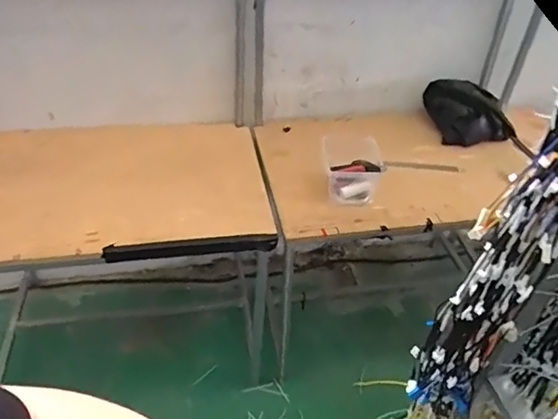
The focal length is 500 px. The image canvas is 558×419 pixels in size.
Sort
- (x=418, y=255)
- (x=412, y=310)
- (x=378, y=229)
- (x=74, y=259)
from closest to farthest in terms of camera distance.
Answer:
(x=74, y=259), (x=378, y=229), (x=412, y=310), (x=418, y=255)

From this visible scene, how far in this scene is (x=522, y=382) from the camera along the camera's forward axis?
41.01 inches

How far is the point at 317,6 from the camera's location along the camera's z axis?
1.621 meters

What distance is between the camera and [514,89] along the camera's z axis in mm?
1811

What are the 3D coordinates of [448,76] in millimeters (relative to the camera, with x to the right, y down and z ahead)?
(594, -464, 1764)

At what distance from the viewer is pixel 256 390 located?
5.627 feet

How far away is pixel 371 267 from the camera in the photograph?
2177mm

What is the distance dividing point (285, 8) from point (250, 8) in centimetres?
12.1

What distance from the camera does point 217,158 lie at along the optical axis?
162.0cm

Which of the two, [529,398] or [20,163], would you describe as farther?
[20,163]

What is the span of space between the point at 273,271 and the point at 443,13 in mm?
1120

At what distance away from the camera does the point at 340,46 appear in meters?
1.693

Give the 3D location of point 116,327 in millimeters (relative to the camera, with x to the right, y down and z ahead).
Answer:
(-561, 409, 1742)

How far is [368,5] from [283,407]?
1.346 m

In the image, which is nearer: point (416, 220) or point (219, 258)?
point (416, 220)

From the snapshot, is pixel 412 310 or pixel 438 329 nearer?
pixel 438 329

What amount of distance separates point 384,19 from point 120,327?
137.0 cm

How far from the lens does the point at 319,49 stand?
171.0cm

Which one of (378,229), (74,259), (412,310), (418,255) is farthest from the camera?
(418,255)

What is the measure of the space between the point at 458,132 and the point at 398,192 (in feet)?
1.236

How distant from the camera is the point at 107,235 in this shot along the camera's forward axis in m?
1.404

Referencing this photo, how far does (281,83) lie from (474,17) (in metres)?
0.672

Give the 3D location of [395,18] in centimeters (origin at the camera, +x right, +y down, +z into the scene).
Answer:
(38.0, -62.4, 164.8)
